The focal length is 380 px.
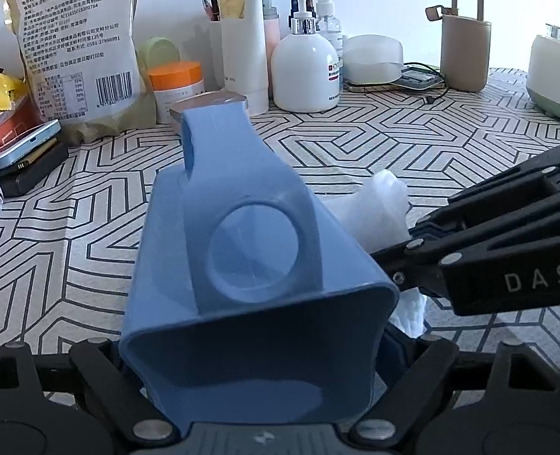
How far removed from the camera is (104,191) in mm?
286

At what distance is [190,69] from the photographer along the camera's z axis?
1.266 ft

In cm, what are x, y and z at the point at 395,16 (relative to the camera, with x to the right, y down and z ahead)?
(19.9, -35.5, 54.7)

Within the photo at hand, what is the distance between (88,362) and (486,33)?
0.576 metres

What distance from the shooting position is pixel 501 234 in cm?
10.1

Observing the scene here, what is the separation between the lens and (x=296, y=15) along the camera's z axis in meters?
0.365

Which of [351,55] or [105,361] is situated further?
[351,55]

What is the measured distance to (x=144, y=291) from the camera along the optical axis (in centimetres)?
8.6

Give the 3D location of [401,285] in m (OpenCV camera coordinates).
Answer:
(0.047, 0.022, 0.139)

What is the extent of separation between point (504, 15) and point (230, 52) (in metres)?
0.612

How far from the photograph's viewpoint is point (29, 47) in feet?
1.029

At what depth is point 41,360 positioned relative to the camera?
0.263ft

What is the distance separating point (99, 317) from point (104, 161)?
0.213 meters

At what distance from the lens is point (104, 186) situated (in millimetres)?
292

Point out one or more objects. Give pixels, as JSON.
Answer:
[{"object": "loop handle", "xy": [252, 264]}]

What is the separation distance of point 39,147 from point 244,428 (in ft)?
1.198

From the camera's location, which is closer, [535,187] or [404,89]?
[535,187]

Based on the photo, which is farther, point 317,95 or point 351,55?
point 351,55
